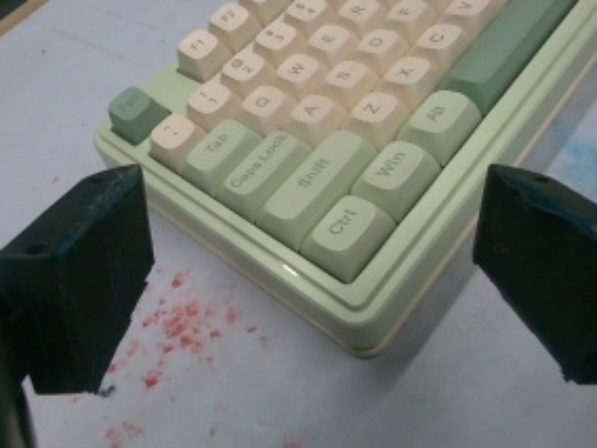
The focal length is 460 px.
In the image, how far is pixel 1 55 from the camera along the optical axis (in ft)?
1.092

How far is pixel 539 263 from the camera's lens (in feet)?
0.280

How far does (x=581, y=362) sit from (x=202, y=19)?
26.8cm

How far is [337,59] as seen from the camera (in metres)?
0.169

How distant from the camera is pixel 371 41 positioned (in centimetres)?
16.6

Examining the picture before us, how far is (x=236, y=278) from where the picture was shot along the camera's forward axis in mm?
161

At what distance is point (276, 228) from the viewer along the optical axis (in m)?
0.134

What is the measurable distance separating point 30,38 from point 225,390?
0.327 m

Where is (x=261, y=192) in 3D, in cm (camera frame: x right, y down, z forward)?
(-1.1, -1.0, 14.2)

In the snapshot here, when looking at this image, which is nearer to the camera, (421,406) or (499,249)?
(499,249)

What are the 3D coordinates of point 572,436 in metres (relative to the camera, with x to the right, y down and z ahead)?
(0.065, 0.050, 0.108)

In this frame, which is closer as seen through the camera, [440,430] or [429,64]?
[440,430]

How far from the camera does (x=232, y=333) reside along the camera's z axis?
0.490ft

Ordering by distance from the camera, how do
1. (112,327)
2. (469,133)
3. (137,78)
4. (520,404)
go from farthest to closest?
(137,78) → (469,133) → (520,404) → (112,327)

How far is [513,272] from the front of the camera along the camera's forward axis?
0.092m

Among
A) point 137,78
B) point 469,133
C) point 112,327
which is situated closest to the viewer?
point 112,327

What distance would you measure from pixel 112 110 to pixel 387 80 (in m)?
0.103

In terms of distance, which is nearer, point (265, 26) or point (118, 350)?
point (118, 350)

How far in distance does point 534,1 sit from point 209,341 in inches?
6.29

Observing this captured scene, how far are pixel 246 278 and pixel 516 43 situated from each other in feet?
0.388

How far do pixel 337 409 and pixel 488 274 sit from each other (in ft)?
0.187

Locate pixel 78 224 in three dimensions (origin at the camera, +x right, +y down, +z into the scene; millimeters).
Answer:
(-38, 0, 78)

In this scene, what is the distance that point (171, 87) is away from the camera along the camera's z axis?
18.8 centimetres
